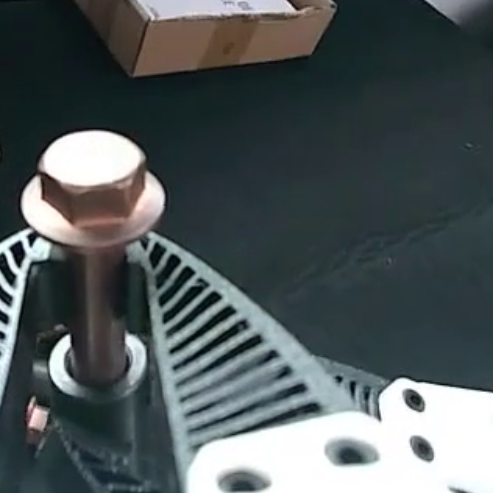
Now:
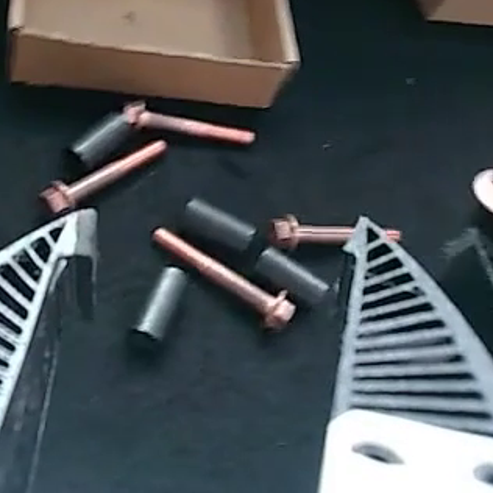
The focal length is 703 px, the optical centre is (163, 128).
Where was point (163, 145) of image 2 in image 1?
out of view
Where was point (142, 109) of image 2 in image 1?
out of view
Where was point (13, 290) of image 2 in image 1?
on the gripper
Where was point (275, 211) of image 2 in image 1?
hidden
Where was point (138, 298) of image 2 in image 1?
out of view
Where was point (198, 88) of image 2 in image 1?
out of view
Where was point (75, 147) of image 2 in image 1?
out of view
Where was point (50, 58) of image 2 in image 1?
out of view
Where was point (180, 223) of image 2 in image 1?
out of view
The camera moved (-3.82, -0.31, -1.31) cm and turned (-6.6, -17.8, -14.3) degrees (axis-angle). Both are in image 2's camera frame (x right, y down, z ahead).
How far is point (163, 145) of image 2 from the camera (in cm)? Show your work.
Same point in image 1: out of view, so can't triangulate
Estimated depth ≈ 36.8 cm
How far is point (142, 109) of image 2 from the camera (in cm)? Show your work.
Same point in image 1: out of view, so can't triangulate
Estimated depth ≈ 37.2 cm
